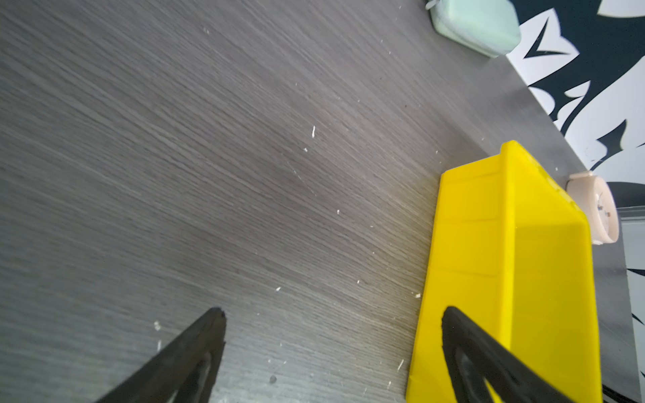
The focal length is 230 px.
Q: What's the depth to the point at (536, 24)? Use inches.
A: Roughly 15.4 inches.
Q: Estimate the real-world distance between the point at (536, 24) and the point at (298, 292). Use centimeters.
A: I get 56.4 centimeters.
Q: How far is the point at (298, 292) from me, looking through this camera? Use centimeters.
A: Approximately 16.6 centimeters.
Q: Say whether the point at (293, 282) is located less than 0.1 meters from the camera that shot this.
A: nope
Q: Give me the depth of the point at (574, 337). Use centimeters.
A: It's about 22.2 centimeters away.
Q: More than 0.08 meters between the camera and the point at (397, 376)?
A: yep
